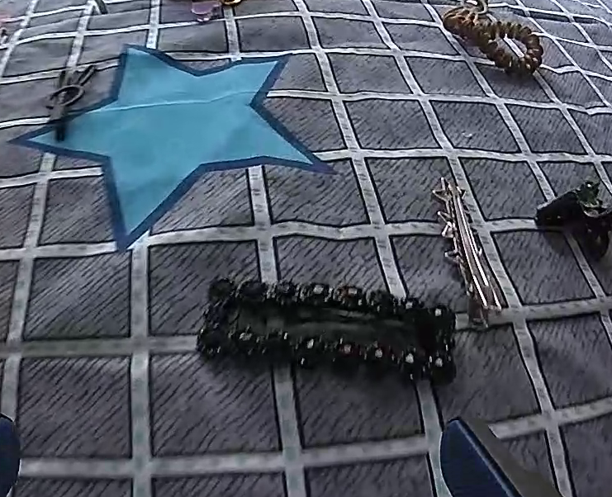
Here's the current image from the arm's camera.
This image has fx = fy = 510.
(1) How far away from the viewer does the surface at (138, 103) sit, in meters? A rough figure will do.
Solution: 0.22m.
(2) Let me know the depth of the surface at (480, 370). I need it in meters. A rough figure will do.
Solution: 0.16m.
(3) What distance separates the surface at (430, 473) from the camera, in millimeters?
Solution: 137mm.
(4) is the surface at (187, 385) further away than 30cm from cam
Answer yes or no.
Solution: No.
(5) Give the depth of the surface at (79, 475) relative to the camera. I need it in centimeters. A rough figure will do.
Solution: 12cm.
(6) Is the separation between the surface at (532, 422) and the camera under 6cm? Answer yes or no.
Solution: No.
